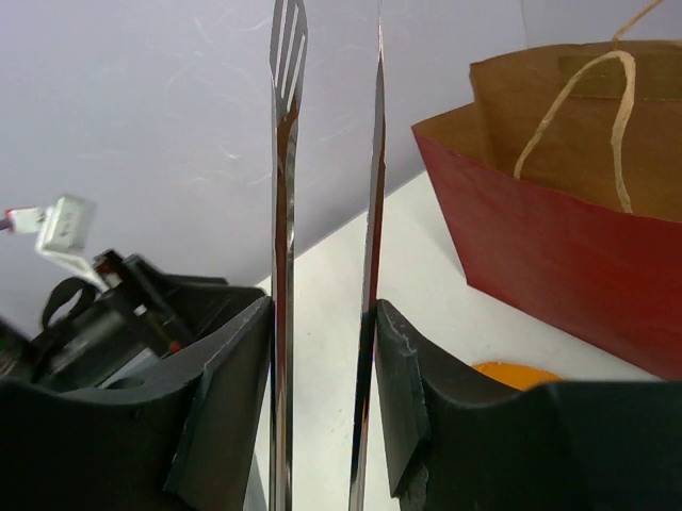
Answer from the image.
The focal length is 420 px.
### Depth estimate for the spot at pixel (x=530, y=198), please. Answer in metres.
0.300 m

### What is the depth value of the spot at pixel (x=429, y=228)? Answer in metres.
0.645 m

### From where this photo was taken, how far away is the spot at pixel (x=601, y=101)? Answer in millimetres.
358 mm

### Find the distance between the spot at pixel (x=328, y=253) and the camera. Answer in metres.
0.717 m

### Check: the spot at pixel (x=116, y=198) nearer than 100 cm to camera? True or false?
true

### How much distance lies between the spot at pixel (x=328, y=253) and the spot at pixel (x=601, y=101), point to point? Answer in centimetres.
45.4 cm

